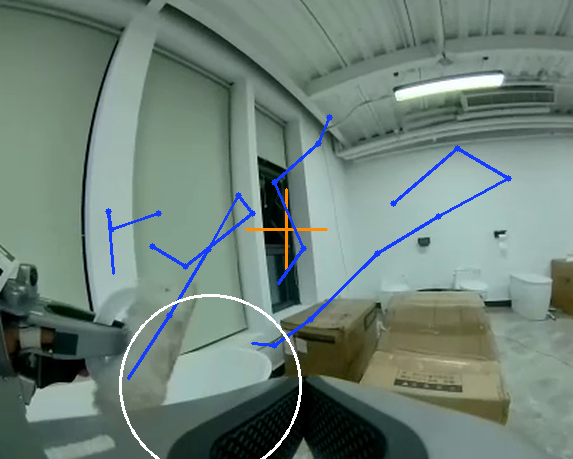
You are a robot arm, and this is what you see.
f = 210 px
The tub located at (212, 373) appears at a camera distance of 0.8 m.
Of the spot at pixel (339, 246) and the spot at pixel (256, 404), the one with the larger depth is the spot at pixel (339, 246).
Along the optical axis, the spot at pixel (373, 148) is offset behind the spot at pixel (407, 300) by 1.8 m.
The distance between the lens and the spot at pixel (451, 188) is 2.4 m.
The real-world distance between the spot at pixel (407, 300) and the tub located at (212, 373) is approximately 1.1 m.
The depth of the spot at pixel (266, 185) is 2.2 m.
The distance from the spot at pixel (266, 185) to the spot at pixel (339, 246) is 1.1 m.
